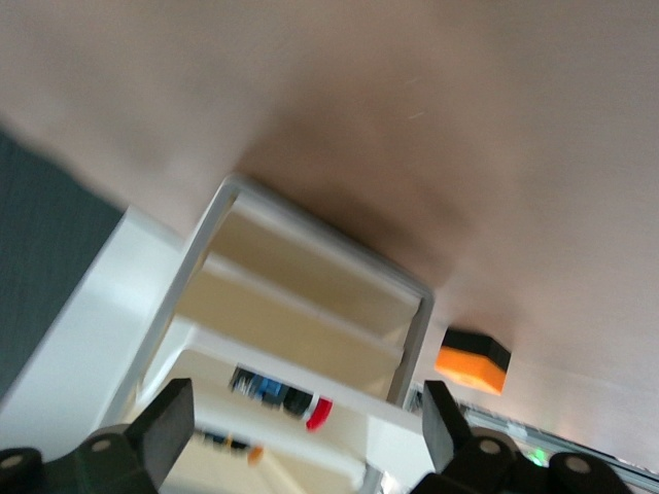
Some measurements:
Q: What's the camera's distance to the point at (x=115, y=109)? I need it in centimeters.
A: Its depth is about 38.6 centimeters.
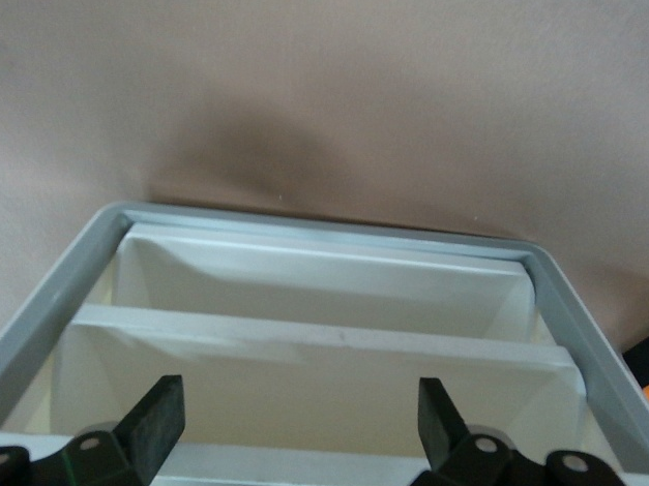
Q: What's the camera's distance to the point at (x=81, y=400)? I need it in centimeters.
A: Its depth is about 19.3 centimeters.
